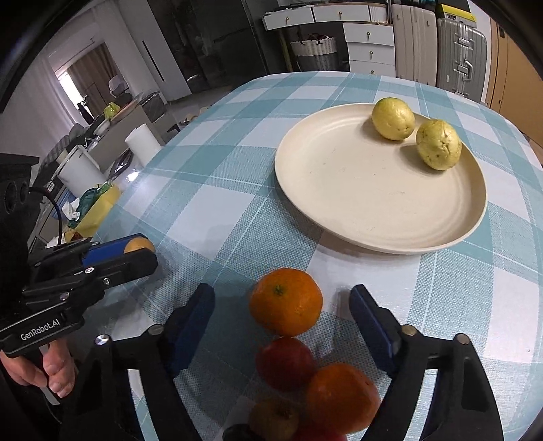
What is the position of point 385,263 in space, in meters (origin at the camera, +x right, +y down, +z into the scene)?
(0.068, 0.019, 0.125)

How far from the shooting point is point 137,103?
71.2cm

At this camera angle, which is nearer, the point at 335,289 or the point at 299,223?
the point at 335,289

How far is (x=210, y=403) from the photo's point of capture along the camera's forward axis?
0.326 ft

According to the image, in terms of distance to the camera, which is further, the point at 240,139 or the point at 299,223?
the point at 240,139

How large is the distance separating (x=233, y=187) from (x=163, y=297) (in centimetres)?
12.3

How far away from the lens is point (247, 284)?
14.2cm

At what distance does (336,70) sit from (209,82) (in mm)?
1458

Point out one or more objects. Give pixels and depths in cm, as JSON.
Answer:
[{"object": "cream plate", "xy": [339, 189], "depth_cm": 16.1}, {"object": "red fruit", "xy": [285, 363], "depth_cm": 8.8}]

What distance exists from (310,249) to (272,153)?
12.6cm

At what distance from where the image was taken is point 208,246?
16.8 cm

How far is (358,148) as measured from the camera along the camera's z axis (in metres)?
0.182

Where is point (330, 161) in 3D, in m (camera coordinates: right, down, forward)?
(0.044, -0.067, 0.180)

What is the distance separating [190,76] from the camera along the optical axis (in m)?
1.789

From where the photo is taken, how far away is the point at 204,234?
0.578ft

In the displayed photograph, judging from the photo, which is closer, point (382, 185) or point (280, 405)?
point (280, 405)

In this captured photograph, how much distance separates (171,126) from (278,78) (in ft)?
4.161

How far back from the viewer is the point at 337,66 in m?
1.169
